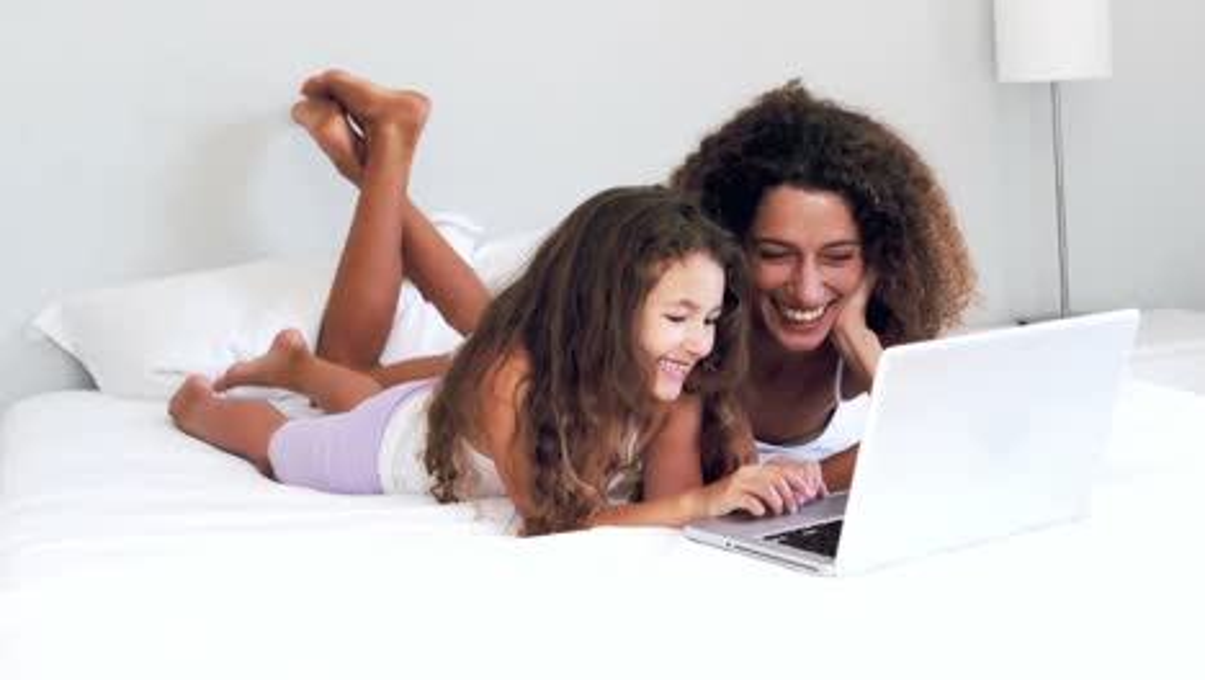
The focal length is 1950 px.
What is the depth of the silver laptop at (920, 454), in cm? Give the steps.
Opposite edges: (684, 531), (1112, 437)
Real span: about 35.1 cm
Span in the image = sqrt((1112 - 684)^2 + (531 - 437)^2) = 438 px
Depth = focal length * real span / span in the image = 1950 * 35.1 / 438 = 156.3 cm
